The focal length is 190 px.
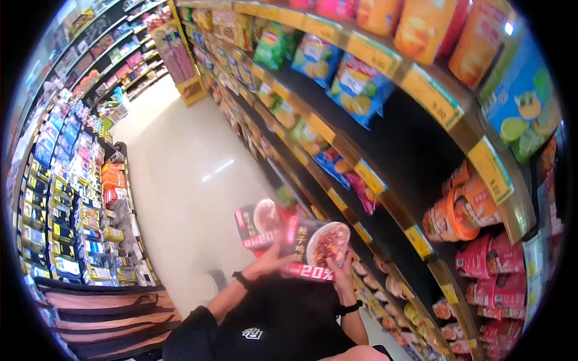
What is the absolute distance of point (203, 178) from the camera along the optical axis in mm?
2270

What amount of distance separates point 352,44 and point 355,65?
15.5 cm

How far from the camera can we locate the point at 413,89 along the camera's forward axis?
179 mm

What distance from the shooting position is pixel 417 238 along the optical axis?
0.327 m

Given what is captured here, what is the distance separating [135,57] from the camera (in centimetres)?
200.4

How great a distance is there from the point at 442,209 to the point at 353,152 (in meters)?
0.248

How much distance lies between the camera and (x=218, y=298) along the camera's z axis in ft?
1.282

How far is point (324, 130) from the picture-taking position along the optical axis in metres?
0.456

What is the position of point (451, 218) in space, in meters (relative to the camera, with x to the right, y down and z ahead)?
(0.289, 0.074, 0.222)

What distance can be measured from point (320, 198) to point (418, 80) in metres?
0.724

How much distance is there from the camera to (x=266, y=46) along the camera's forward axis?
0.503m

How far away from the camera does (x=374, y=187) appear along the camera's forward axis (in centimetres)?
39.3

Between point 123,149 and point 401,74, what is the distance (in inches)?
116.78

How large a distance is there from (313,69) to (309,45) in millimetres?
75

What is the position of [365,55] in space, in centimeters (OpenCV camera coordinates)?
(11.5, -17.8, 21.2)

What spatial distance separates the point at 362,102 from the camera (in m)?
0.391

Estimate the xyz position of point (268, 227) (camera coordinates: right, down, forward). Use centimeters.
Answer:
(-7.1, 19.3, 68.1)

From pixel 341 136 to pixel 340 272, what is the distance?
33.9cm
